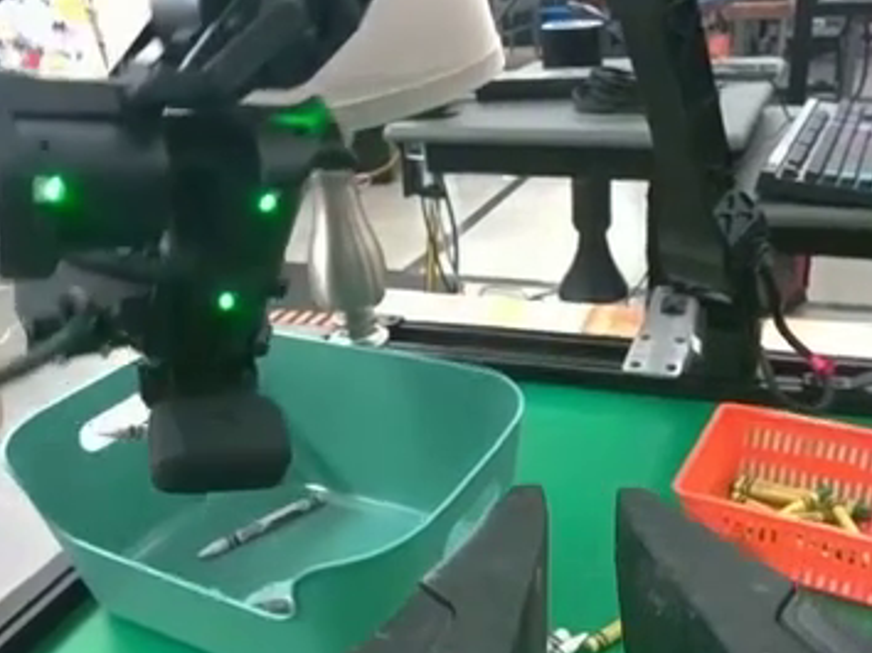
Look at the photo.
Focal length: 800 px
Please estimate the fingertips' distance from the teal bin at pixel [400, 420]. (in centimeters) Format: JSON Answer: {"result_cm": 43.3}
